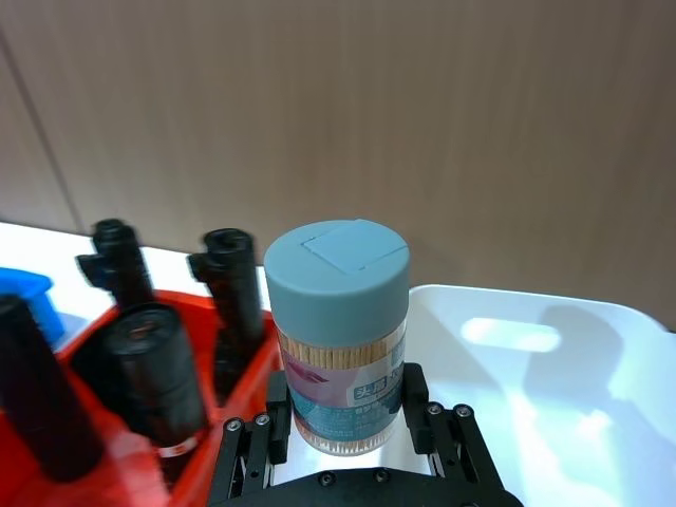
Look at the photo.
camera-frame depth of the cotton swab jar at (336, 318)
11.0 centimetres.

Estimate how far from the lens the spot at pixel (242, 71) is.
44.8 centimetres.

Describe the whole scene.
A black gripper holds a clear cylindrical container with a blue-grey lid and a colourful label, full of thin wooden sticks. To the left is a red bin with several dark bottle-like objects, with part of a blue container beyond it, and to the right is a white bin. A plain brownish panel fills the background.

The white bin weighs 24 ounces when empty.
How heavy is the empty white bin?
The empty white bin weighs 24 ounces.

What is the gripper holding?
It is holding a clear cylindrical container of thin wooden sticks with a blue-grey lid.

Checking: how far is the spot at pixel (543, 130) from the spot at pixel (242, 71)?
31.2 centimetres.

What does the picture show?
A gripper holds a lidded container of thin wooden sticks near a red bin of dark objects and a white bin.

